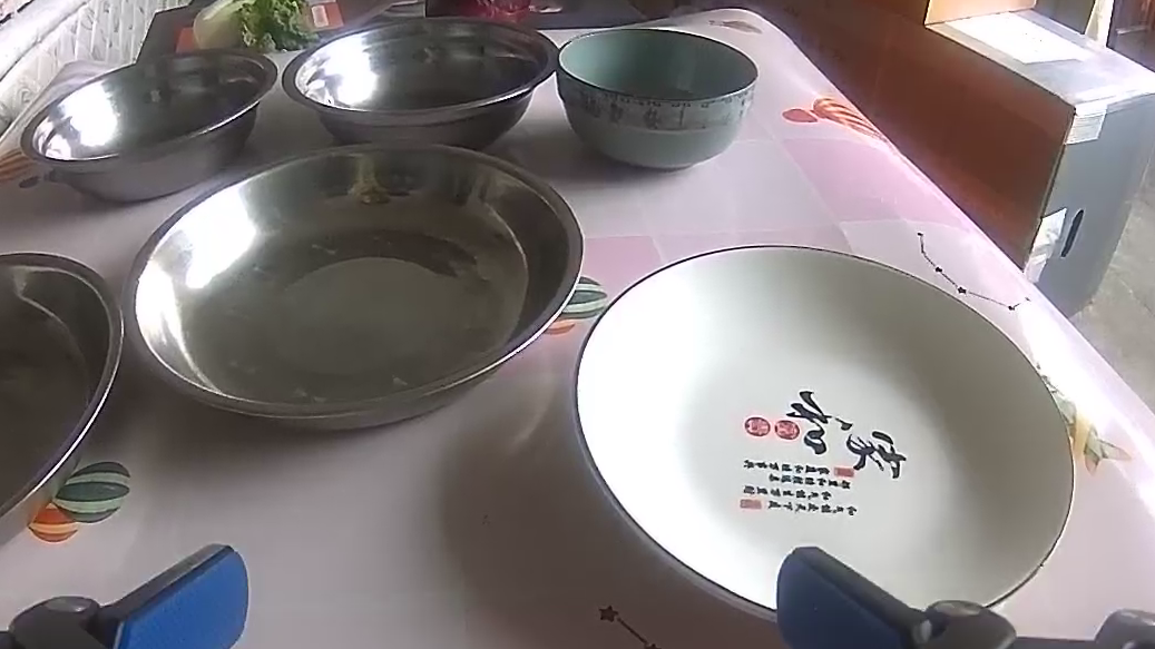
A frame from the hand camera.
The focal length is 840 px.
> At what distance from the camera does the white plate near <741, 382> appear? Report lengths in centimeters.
Looks like 31.5 centimeters.
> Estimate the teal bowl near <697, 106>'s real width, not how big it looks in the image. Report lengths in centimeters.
I'd put it at 10.2 centimeters.
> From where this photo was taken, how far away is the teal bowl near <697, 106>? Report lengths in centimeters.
40.0 centimeters from the camera.
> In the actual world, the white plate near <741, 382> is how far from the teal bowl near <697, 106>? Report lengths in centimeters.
Best guess: 16.1 centimeters.
